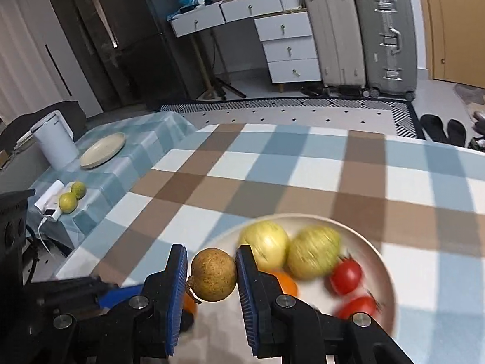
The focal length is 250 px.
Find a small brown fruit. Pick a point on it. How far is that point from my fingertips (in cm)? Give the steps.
Where the fingertips would meet: at (212, 262), depth ~ 12.9 cm
Small brown fruit: at (213, 280), depth ~ 11.7 cm
Ahead = object depth - fingertip depth = 11.7 - 12.9 = -1.2 cm
Right of the fingertips ~ 0.0 cm
Down from the fingertips ~ 0.6 cm
Total distance = sqrt(ahead**2 + right**2 + down**2) = sqrt((-1.2)**2 + 0.0**2 + 0.6**2) = 1.3 cm
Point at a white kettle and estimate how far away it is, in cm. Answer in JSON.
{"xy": [52, 133], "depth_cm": 87.5}
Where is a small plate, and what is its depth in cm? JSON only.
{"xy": [105, 147], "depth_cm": 85.2}
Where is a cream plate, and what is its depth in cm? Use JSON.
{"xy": [213, 362], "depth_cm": 18.2}
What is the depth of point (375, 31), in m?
0.990
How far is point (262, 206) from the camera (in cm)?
30.8
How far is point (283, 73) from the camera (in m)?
1.532
